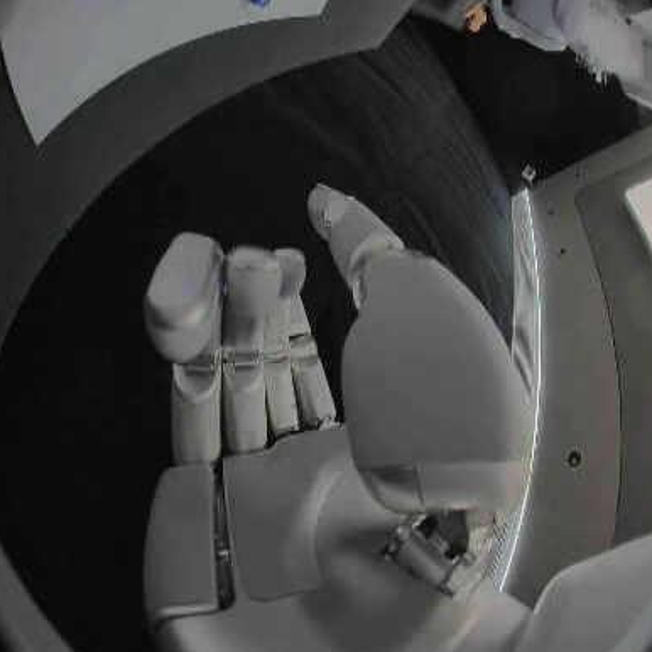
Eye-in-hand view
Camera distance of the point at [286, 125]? 63.5cm.
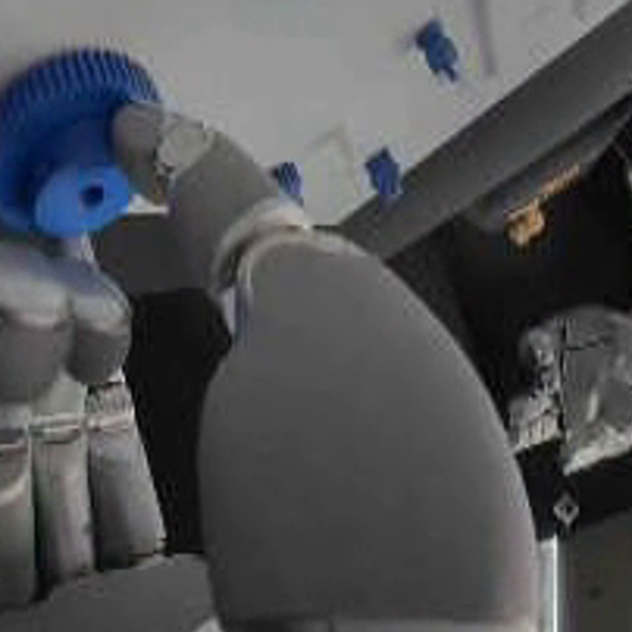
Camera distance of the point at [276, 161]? 21.4cm.
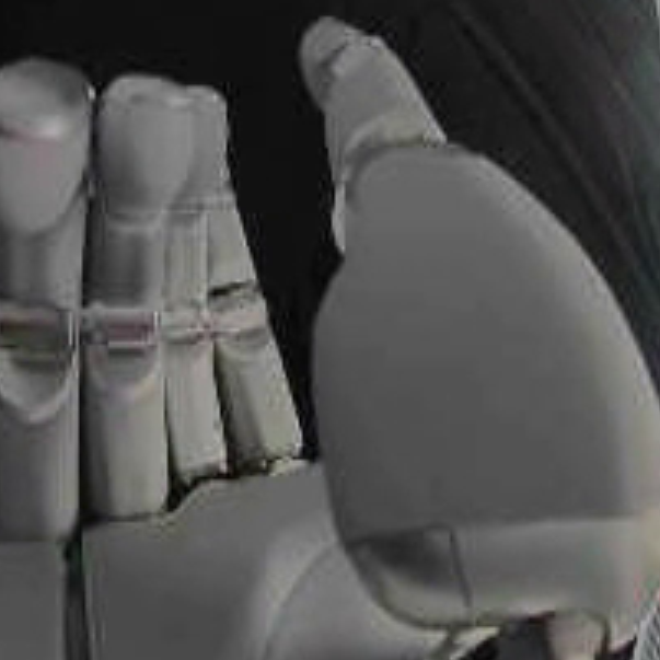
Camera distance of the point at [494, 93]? 82.8cm.
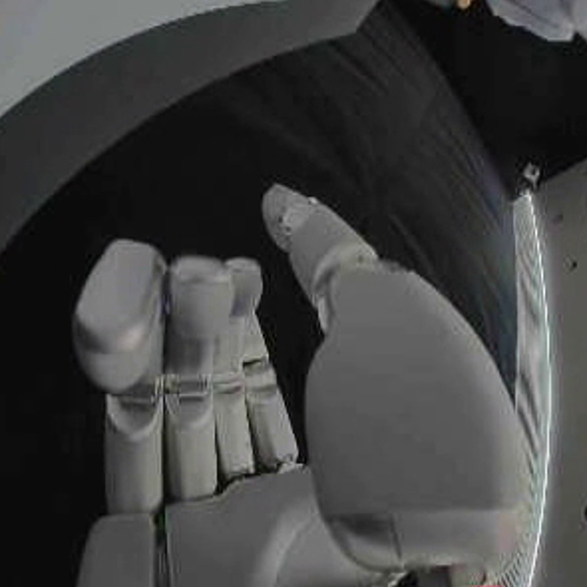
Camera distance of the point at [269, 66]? 85.5cm.
